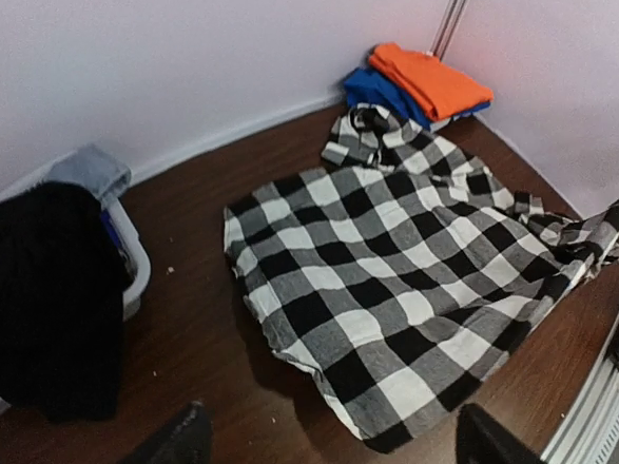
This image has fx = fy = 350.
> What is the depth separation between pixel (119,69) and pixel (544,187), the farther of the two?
by 255 millimeters
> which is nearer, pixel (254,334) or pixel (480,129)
It's pixel (254,334).
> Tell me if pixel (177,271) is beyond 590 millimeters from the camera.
no
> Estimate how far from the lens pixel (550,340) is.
About 457 millimeters.
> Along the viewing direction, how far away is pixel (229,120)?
Estimated at 608 millimeters.
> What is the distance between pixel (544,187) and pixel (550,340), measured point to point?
I get 365 millimeters.
